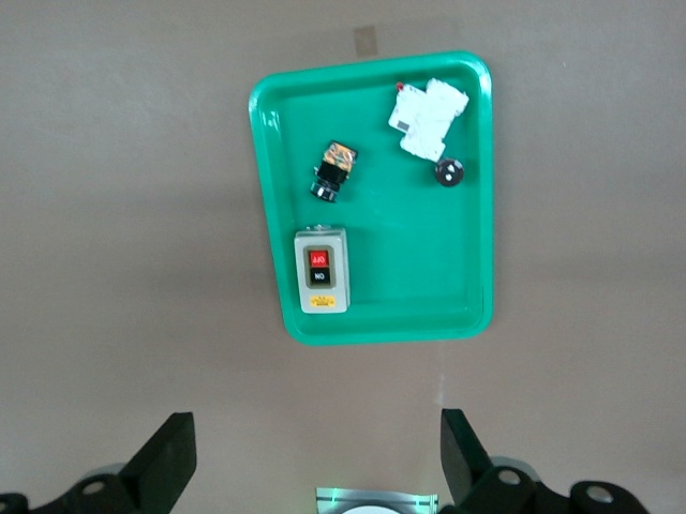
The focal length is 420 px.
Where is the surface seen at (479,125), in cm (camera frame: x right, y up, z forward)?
(14.3, 14.6, 44.6)

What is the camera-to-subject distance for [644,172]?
0.47m

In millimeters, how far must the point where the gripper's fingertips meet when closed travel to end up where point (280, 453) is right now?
545

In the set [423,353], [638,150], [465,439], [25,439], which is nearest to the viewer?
[465,439]

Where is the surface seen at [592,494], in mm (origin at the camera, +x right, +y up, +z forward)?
(57, -54, 95)

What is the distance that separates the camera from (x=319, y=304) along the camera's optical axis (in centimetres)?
49.8

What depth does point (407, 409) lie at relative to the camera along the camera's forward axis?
0.60 metres

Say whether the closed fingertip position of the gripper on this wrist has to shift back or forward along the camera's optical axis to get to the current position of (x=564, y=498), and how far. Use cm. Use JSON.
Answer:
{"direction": "back", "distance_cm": 6.2}

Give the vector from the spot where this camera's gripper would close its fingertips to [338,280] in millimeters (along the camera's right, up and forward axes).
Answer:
(1, 41, 321)

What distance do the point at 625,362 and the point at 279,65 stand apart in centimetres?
57.1

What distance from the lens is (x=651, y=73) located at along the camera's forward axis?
0.43m

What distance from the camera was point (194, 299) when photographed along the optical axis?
0.57 metres

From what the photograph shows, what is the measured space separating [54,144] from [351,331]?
446mm

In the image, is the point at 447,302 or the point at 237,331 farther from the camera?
the point at 237,331

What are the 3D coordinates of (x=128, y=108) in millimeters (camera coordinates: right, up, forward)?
(-264, 185, 498)

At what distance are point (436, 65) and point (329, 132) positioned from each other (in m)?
0.14

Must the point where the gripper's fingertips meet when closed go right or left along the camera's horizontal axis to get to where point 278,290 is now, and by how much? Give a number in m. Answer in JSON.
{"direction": "left", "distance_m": 0.076}

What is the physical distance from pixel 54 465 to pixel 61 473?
0.02 metres

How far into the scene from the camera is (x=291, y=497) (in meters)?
0.67

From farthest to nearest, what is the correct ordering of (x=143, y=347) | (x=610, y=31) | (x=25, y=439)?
(x=25, y=439) > (x=143, y=347) > (x=610, y=31)

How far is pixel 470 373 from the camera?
56.8 centimetres

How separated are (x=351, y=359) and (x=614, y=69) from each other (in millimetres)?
461

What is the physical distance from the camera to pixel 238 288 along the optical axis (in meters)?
0.56

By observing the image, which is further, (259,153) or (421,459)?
(421,459)

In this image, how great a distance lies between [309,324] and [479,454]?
1.441 ft

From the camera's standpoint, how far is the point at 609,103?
446 millimetres

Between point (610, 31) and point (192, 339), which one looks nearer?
point (610, 31)
